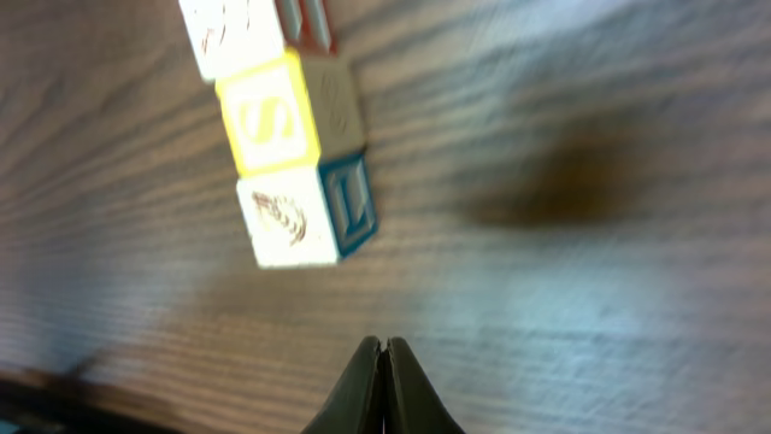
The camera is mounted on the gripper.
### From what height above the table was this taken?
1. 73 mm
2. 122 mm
2

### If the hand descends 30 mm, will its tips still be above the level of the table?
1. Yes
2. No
1

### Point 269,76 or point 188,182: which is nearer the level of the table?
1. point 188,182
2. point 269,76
1

